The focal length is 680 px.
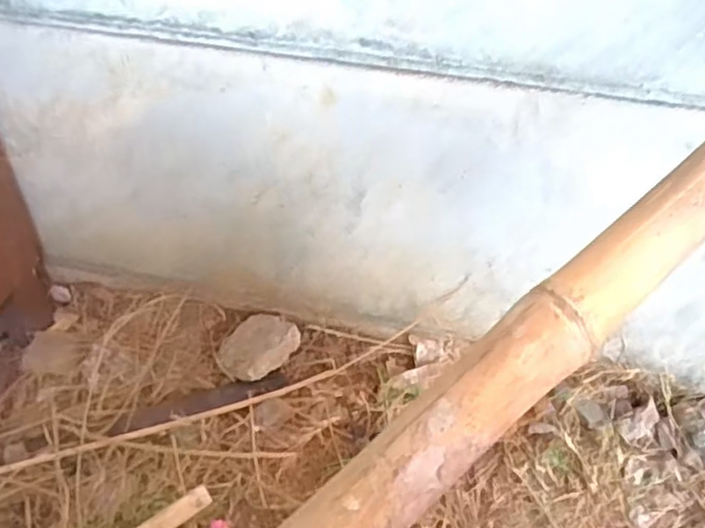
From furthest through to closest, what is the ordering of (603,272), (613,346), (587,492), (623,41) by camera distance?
(613,346)
(587,492)
(623,41)
(603,272)

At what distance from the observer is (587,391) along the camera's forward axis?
35.07 inches

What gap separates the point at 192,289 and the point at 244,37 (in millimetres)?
423

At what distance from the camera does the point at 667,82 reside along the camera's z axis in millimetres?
625

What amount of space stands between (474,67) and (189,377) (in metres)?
0.572

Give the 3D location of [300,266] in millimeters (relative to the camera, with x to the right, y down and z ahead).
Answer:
(-71, 3, 934)

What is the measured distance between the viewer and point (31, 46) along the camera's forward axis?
809 mm

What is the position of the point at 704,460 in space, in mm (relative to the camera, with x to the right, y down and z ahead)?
(435, 243, 820)

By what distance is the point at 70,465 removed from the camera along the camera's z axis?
82.9cm

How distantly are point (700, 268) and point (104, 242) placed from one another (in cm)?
78.8

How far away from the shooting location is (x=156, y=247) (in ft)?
3.182

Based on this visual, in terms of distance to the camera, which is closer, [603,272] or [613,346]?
[603,272]

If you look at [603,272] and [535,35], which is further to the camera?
[535,35]

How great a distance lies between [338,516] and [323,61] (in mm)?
549

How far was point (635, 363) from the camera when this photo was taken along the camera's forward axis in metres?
0.869

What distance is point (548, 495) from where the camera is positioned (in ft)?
2.579

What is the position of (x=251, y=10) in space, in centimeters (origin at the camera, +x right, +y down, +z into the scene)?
(-10.3, -25.9, 70.1)

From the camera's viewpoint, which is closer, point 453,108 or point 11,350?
point 453,108

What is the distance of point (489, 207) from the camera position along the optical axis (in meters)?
0.774

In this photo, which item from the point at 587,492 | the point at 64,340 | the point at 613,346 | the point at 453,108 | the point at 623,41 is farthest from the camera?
the point at 64,340

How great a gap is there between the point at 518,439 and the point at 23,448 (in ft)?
2.039

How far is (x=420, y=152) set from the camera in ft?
2.490

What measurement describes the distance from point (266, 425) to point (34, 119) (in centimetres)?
48.9
